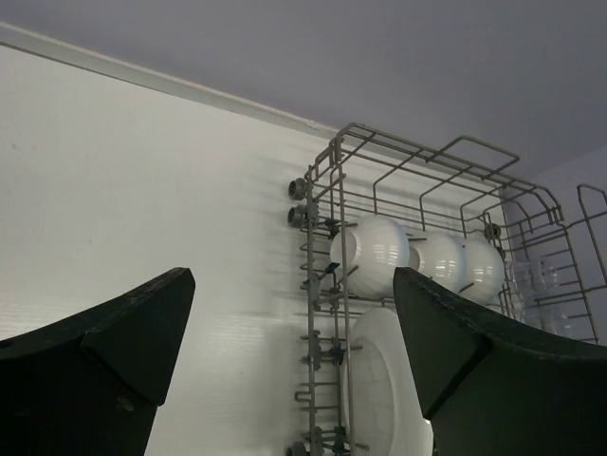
Which is the far one, the surface at x=70, y=412 or the surface at x=321, y=254? The surface at x=321, y=254
Which is the far one, the surface at x=354, y=58 or the surface at x=462, y=324? The surface at x=354, y=58
What's the distance from my viewpoint to the surface at x=530, y=19? Approx. 18.2 inches
Please estimate how far the surface at x=447, y=280 lies from the surface at x=70, y=412. Approx. 21.1 inches
Let me know the depth of the surface at x=447, y=280. Approx. 21.4 inches
If I'm looking through this camera, how far away is the surface at x=333, y=395? Approx. 20.8 inches
